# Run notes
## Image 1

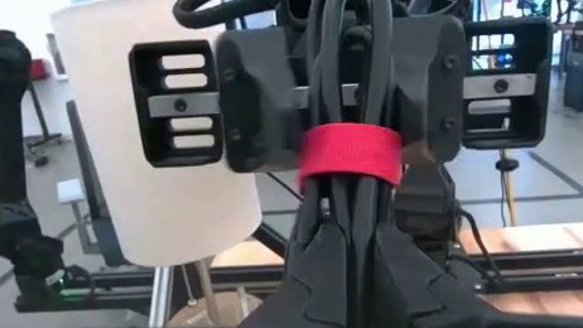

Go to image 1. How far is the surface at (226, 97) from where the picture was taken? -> 15.4 centimetres
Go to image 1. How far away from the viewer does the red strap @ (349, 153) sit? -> 10.3 centimetres
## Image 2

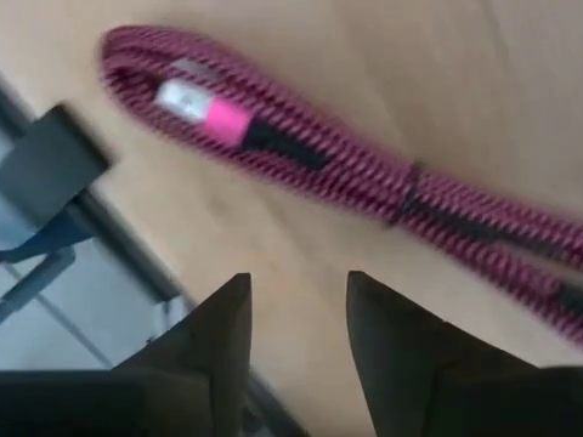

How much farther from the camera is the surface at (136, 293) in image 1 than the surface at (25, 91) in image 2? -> 51.1 centimetres
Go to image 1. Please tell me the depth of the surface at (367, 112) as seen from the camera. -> 10.8 centimetres
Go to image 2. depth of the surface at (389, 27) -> 9.3 centimetres
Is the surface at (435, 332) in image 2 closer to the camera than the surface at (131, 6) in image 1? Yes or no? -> Yes
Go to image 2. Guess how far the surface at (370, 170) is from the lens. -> 10.0 centimetres
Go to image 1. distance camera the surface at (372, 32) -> 11.2 centimetres
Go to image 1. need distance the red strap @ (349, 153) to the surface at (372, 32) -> 3.5 centimetres
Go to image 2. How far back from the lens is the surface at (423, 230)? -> 10.7 centimetres
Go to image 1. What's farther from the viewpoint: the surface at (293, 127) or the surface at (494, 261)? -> The surface at (494, 261)
